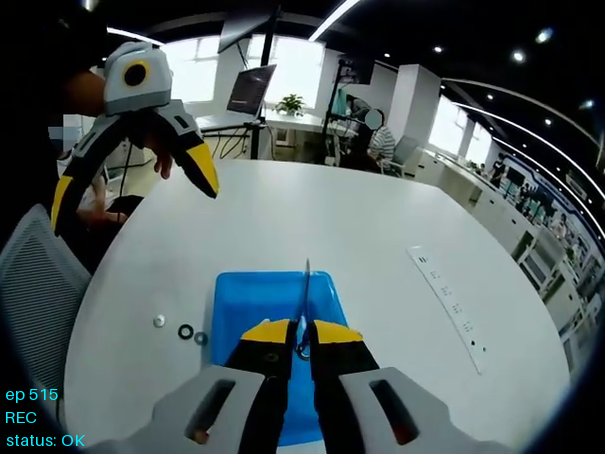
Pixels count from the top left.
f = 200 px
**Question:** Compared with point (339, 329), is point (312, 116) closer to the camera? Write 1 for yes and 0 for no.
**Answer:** 0

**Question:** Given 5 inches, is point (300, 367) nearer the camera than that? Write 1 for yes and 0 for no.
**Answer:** 0

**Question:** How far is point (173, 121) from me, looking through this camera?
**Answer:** About 5.3 inches.

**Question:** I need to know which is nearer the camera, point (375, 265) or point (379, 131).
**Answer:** Point (375, 265).

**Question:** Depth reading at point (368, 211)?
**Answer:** About 18.6 inches.

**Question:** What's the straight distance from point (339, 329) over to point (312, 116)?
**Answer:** About 134.7 inches.

